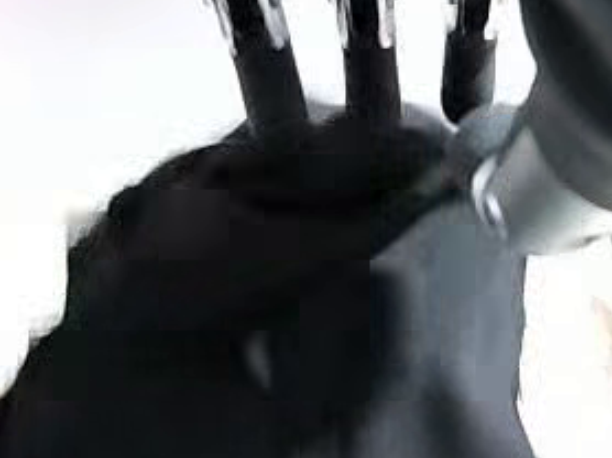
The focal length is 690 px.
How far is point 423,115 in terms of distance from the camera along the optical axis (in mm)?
151

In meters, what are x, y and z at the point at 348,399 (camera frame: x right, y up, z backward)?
(0.007, -0.026, -0.104)

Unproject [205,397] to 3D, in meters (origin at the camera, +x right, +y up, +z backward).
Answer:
(-0.015, -0.026, -0.105)

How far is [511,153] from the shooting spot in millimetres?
97

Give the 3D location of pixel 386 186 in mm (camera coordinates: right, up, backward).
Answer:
(16, 8, -131)

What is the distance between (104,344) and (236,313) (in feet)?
0.077

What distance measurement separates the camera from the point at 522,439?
0.125m

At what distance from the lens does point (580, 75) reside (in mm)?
67

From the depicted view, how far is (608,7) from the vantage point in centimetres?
5.9

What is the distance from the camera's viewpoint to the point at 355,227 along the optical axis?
12.3 cm

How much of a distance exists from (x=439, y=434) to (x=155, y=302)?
51 mm

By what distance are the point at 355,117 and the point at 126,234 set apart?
53 millimetres

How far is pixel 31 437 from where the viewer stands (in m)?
0.116

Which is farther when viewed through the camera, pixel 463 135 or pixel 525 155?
pixel 463 135

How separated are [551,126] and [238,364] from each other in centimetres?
5.8

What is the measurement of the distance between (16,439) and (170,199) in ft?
0.164

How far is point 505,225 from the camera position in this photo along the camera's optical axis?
0.108 meters

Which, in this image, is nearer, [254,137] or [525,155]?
[525,155]

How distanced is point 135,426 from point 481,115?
0.274 feet

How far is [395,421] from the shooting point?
107 millimetres
